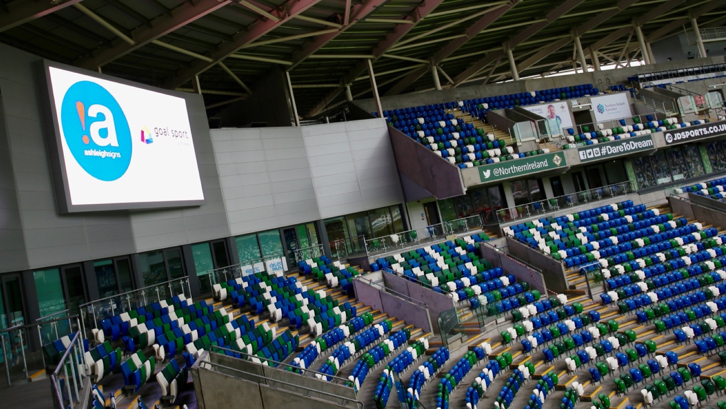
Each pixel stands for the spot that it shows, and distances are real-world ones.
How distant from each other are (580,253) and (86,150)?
17224 millimetres

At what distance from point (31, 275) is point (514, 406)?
439 inches

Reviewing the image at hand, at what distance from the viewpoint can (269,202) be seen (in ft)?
72.7

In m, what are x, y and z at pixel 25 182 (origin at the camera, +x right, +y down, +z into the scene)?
(-7.76, -0.50, 14.09)

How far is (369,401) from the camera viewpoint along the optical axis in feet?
38.6

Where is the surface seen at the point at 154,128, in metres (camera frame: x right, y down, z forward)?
(-6.23, -2.27, 18.36)

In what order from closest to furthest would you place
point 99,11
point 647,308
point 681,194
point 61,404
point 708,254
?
point 61,404 → point 99,11 → point 647,308 → point 708,254 → point 681,194

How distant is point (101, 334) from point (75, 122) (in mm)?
5872

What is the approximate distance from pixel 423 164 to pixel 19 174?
1524 cm

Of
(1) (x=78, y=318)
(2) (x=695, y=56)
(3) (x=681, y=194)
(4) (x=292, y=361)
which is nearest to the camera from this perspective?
(1) (x=78, y=318)

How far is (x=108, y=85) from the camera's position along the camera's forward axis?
1698cm

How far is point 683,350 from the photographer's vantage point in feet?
54.3

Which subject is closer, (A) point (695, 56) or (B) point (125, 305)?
(B) point (125, 305)

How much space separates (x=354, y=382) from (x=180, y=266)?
9.18 meters

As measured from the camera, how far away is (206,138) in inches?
819

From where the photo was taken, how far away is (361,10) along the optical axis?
22.1 metres

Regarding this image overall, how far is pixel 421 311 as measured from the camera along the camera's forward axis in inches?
715

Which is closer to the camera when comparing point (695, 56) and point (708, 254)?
point (708, 254)

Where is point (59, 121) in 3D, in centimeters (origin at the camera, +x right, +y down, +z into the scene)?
(-746, -204, 1512)

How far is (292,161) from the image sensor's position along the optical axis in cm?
2342

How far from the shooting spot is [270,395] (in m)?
9.72

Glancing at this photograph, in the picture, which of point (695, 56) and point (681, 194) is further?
point (695, 56)

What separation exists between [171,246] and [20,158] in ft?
17.3
